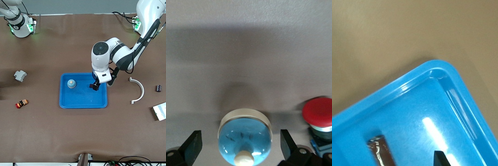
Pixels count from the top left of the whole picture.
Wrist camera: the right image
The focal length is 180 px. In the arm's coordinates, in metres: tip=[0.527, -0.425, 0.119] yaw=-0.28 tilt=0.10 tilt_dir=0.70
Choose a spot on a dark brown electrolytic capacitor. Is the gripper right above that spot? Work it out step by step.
Dark brown electrolytic capacitor: at (382, 158)
Where the gripper would land: (381, 131)
Gap right in the picture ≈ 0.000 m
Gap up in the picture ≈ -0.037 m
Picture right, in the arm's axes = (cos(yaw), sin(yaw)) = (cos(-0.28), sin(-0.28)) = (0.961, -0.276)
Picture up, in the arm's axes = (-sin(yaw), cos(yaw)) = (0.276, 0.961)
Move = gap right × picture right + gap up × picture up = 0.000 × (0.961, -0.276) + (-0.037) × (0.276, 0.961) = (-0.010, -0.036) m
Goal = tip + move = (0.527, -0.425) + (-0.010, -0.036) = (0.517, -0.461) m
Length of the move = √((-0.010)² + (-0.036)²) = 0.037 m
Lined up (within 0.02 m)? 0.037 ≥ 0.02, so no
